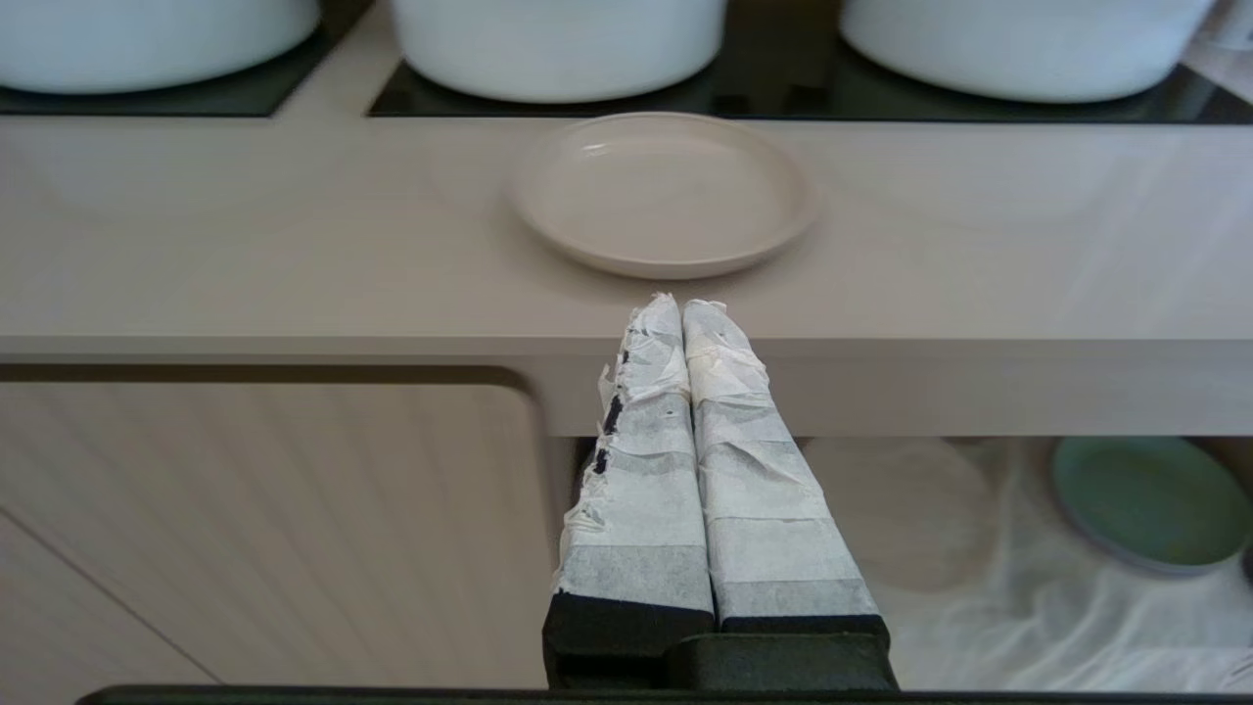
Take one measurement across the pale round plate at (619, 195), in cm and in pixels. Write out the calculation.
True size ≈ 19.6 cm
Endpoints: (511, 195), (815, 195)
Size in pixels = 815 - 511 = 304 px
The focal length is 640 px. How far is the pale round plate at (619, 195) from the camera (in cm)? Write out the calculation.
Distance from the camera = focal length · true size / size in pixels = 640 · 19.6 / 304 = 41.3 cm
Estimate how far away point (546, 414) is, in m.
0.393
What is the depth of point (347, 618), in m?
0.570
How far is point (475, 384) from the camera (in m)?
0.360
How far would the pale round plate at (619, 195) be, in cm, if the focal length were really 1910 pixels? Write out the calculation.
Distance from the camera = focal length · true size / size in pixels = 1910 · 19.6 / 304 = 123.1 cm
